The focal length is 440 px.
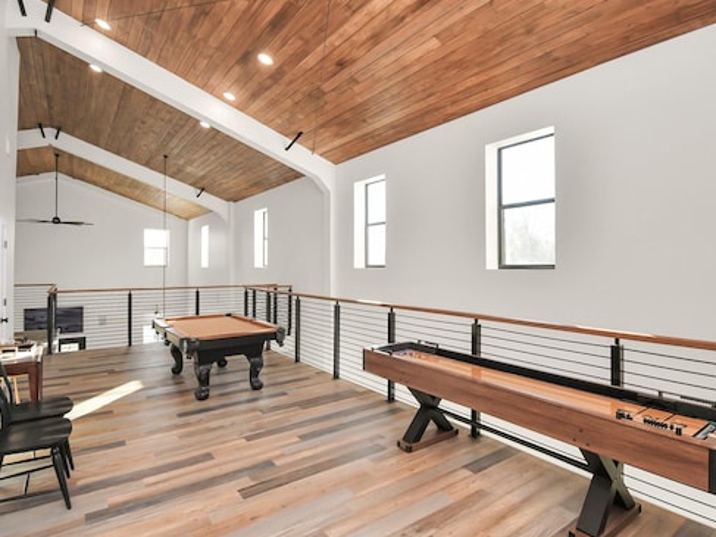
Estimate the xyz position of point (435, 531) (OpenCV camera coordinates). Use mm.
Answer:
(411, 1367, 2250)

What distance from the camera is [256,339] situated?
4.53m

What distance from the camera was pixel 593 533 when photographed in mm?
2091

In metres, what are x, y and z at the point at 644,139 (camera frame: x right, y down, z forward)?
(2.20, -0.99, 3.18)

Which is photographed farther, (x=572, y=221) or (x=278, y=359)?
(x=278, y=359)

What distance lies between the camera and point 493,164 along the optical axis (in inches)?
179

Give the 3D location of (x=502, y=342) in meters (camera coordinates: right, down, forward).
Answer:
(1.54, 0.78, 4.52)

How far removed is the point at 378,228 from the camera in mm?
6524

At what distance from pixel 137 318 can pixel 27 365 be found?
1086cm

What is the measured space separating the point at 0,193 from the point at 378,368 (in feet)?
15.3

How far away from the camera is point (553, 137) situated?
3.91 meters

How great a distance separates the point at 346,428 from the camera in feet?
11.8

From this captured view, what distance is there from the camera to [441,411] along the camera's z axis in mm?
3288

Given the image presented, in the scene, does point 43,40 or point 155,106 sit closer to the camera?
point 43,40

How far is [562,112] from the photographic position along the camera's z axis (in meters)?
3.73

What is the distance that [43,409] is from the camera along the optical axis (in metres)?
3.00

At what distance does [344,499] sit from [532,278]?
8.51ft

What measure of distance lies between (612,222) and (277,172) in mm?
6244

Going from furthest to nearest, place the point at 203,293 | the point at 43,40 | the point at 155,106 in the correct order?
the point at 203,293, the point at 155,106, the point at 43,40

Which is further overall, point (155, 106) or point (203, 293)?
point (203, 293)

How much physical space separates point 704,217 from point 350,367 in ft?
14.2

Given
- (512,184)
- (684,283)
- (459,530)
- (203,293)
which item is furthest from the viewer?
(203,293)

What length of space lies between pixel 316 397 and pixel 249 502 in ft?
6.11
